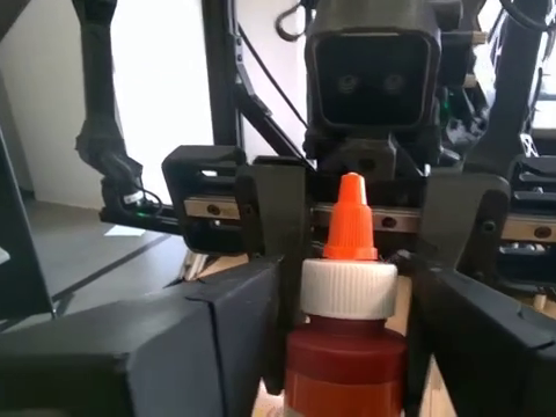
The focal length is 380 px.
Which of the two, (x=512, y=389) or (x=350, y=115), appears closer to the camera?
(x=512, y=389)

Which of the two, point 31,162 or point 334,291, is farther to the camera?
point 31,162

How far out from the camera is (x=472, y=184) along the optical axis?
129 mm

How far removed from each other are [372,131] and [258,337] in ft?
0.352

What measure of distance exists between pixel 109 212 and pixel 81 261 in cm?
158.9

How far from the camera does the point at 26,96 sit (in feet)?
8.705

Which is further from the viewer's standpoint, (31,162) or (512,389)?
(31,162)

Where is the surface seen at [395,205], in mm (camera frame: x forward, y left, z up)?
(154, -50, 1)

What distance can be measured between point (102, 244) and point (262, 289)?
7.741ft

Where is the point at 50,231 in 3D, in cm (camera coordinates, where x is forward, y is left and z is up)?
(244.8, 138.7, -13.9)

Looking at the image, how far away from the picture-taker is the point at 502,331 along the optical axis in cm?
6.2

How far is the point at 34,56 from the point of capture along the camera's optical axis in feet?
8.288

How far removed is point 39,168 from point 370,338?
3.251 m

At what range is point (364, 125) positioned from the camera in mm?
159

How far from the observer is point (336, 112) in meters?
0.158

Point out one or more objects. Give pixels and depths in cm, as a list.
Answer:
- bottle [348,324]: 9.1 cm

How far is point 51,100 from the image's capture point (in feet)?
8.554

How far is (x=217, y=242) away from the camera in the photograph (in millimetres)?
197
